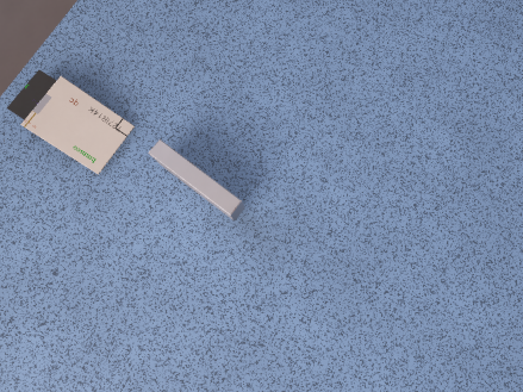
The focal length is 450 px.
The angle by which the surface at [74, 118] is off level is 19 degrees.
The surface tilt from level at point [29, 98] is 0 degrees.
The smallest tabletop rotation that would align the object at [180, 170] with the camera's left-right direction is 37 degrees.
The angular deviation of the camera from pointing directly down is 9 degrees.
